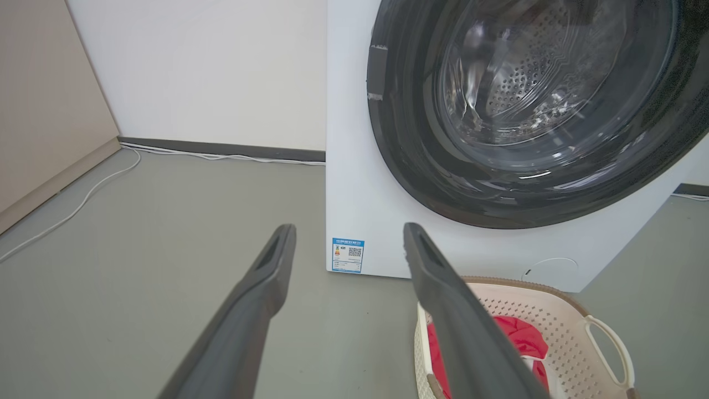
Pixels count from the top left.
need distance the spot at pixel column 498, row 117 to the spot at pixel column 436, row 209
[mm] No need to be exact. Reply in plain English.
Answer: ~192 mm
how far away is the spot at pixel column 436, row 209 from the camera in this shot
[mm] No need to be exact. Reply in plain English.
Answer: 519 mm from the camera.
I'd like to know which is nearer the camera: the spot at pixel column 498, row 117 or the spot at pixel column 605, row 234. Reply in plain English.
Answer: The nearer one is the spot at pixel column 498, row 117.
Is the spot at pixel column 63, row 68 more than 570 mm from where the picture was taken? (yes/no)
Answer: yes
